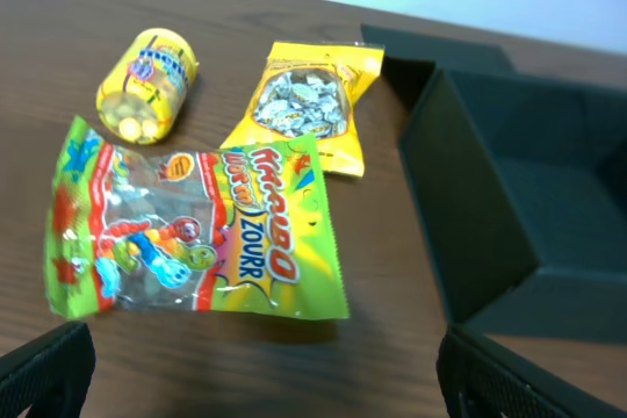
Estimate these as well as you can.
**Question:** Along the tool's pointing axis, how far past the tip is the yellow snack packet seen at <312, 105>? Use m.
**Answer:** The yellow snack packet seen at <312, 105>: 0.252 metres.

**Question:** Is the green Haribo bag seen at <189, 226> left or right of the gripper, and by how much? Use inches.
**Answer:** 1.7 inches to the left to line up with the green Haribo bag seen at <189, 226>.

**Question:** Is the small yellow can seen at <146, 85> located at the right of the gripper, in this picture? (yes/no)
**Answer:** No.

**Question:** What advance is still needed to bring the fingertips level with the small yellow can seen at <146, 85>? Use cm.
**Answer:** That'd be 20.5 centimetres.

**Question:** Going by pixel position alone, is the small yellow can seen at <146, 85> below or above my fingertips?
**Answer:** In the image, the small yellow can seen at <146, 85> is above the fingertips.

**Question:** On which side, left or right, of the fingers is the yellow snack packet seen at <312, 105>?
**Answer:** Right, I think.

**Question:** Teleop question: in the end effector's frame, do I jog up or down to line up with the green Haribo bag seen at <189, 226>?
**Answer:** In the gripper frame, the vertical direction toward the green Haribo bag seen at <189, 226> is down.

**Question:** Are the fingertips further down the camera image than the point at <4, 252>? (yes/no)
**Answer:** Yes.

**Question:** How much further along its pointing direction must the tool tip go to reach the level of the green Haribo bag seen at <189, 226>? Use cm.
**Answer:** 13.1 centimetres along the approach axis.

